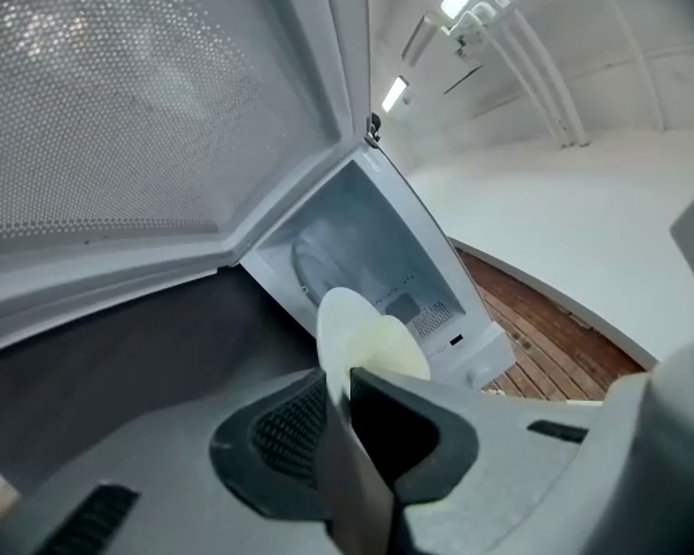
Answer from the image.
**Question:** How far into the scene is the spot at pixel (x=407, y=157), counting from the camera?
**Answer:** Around 411 cm.

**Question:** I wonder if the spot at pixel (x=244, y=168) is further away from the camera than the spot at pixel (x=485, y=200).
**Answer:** No.

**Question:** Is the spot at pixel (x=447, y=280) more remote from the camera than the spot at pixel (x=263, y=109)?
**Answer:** Yes.

